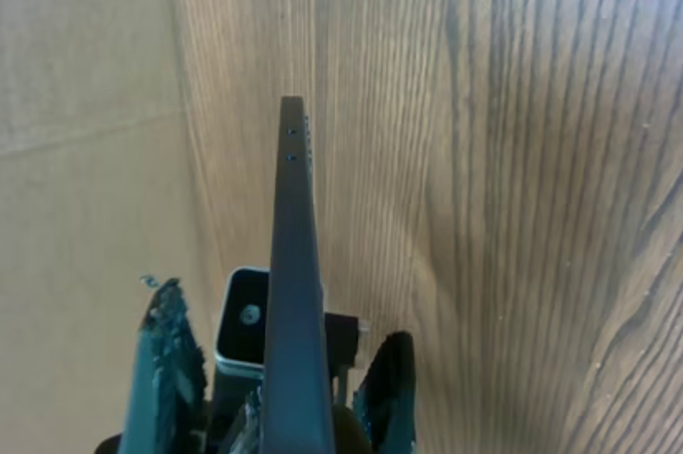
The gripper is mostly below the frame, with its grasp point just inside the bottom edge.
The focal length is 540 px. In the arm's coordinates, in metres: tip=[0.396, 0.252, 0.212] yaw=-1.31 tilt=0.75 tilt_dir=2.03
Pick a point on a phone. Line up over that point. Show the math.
Phone: pixel (292, 270)
Going straight down, the gripper lands at: (657, 117)
Error right in the picture ≈ -0.015 m
Error up in the picture ≈ 0.023 m (measured parallel to the ground, though from here the point appears below the landing spot)
Picture right, in the arm's axes = (cos(yaw), sin(yaw)) = (cos(-1.31), sin(-1.31)) = (0.258, -0.966)
Picture up, in the arm's axes = (-sin(yaw), cos(yaw)) = (0.966, 0.258)
Move = error right × picture right + error up × picture up = -0.015 × (0.258, -0.966) + 0.023 × (0.966, 0.258) = (0.018, 0.020) m
New position = tip + move = (0.396, 0.252) + (0.018, 0.020) = (0.414, 0.272) m
Distance to move = √(0.018² + 0.020²) = 0.027 m
Lined up before moving (within 0.02 m)? 0.027 ≥ 0.02, so no
